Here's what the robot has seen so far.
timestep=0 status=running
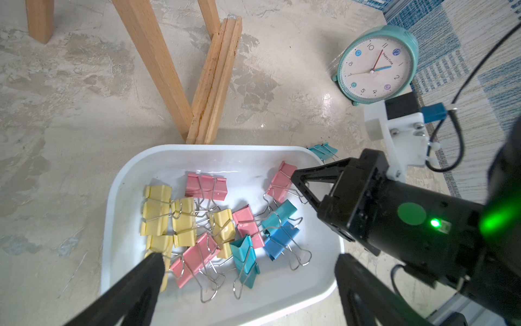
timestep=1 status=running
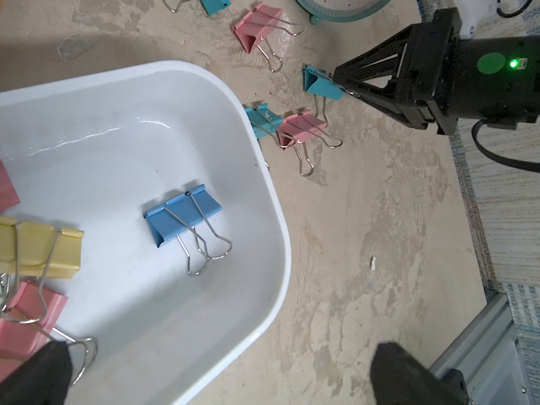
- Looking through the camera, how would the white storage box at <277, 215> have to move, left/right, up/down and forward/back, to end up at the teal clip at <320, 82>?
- right: 6.6 centimetres, then up: 11.7 centimetres, then forward: 12.8 centimetres
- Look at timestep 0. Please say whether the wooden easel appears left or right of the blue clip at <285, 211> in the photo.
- left
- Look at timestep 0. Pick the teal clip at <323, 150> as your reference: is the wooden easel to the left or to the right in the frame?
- left
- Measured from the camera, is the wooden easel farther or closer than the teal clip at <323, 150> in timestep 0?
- closer
